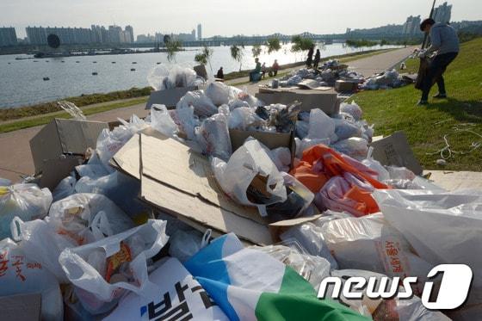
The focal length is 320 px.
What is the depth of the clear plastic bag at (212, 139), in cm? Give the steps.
Edge pixels: (220, 112), (220, 159)
Real size ≈ 37.4 cm
Apparent size = 159 - 112 = 47 px
Depth = focal length · real size / apparent size = 320 · 37.4 / 47 = 254.6 cm
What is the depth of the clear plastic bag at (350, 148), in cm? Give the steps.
Edge pixels: (332, 144), (366, 156)
Real size ≈ 33.0 cm
Apparent size = √((366 - 332)² + (156 - 144)²) = 36 px
Depth = focal length · real size / apparent size = 320 · 33.0 / 36 = 293.3 cm
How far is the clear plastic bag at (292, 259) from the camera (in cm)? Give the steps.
Edge pixels: (250, 246), (317, 288)
Real size ≈ 35.6 cm
Apparent size = √((317 - 250)² + (288 - 246)²) = 79 px
Depth = focal length · real size / apparent size = 320 · 35.6 / 79 = 144.2 cm
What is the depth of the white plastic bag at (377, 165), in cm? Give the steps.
Edge pixels: (368, 148), (388, 179)
Real size ≈ 30.1 cm
Apparent size = √((388 - 368)² + (179 - 148)²) = 37 px
Depth = focal length · real size / apparent size = 320 · 30.1 / 37 = 260.3 cm
